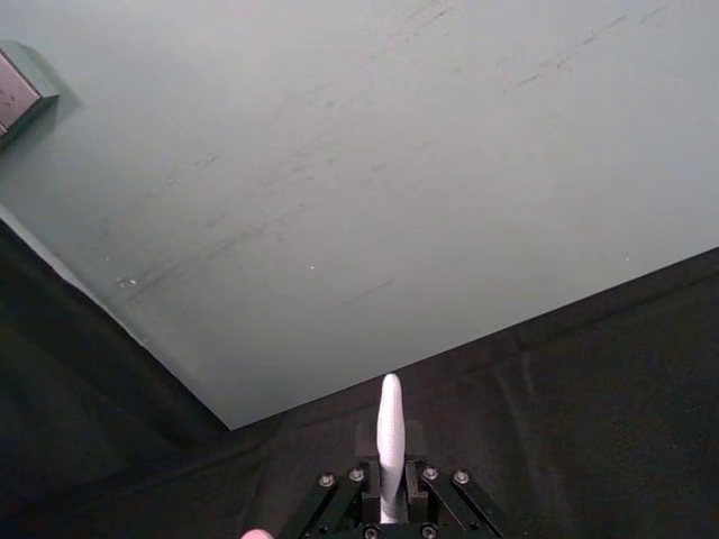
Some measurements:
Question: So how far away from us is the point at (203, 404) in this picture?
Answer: 37.5 in.

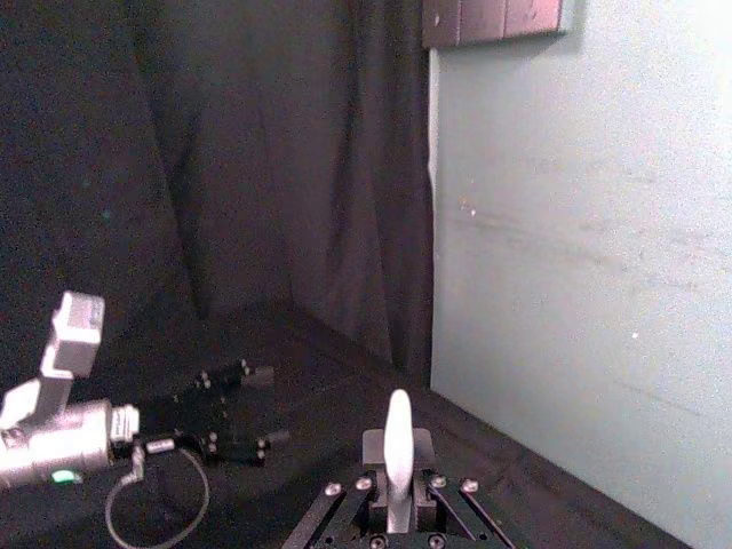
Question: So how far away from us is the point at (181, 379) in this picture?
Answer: 27.1 in.

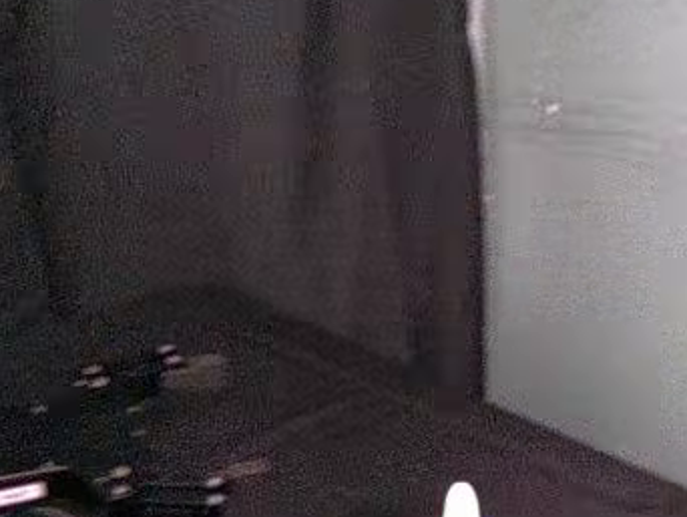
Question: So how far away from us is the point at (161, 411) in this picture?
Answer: 25.4 in.

